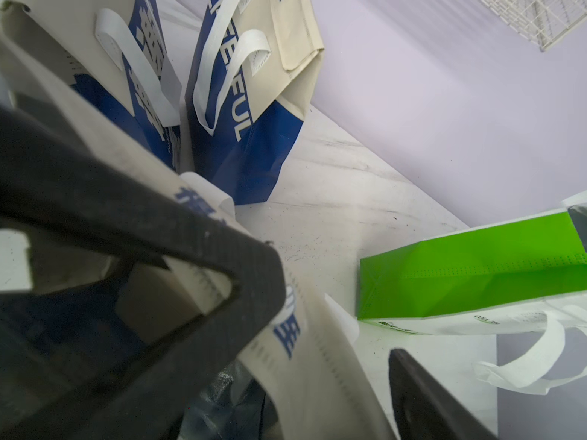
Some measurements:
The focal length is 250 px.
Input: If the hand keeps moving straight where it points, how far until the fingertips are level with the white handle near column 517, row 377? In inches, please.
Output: Roughly 3.5 inches
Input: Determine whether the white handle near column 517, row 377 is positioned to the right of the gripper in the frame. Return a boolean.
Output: True
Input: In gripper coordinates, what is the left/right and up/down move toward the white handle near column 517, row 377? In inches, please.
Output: 8.4 inches right / 5.4 inches down
